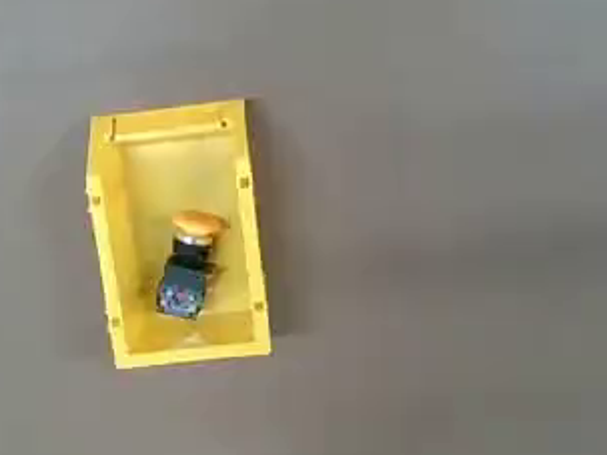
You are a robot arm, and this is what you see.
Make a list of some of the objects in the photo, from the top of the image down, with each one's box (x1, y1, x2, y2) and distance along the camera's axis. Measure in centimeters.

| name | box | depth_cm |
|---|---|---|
| yellow plastic box | [86, 100, 270, 369] | 59.7 |
| small toy figure | [156, 210, 228, 321] | 58.5 |

